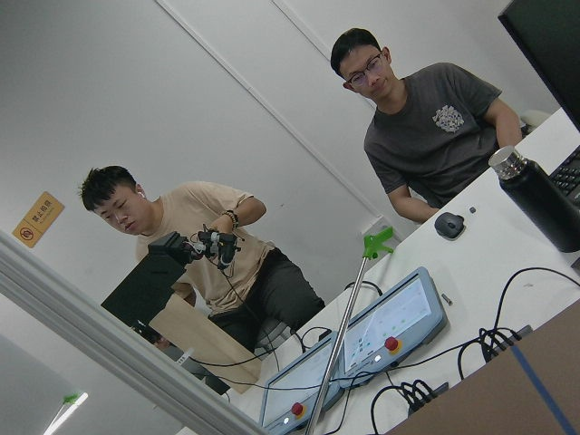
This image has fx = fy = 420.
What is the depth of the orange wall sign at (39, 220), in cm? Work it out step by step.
Physical span ≈ 15.2 cm
Opposite edges: (28, 212), (48, 227)
Span in the image = √((48 - 28)² + (227 - 212)²) = 25 px
Depth = focal length × physical span / span in the image = 420 × 15.2 / 25 = 255.4 cm
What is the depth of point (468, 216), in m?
1.103
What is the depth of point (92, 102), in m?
2.372
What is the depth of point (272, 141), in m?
2.409
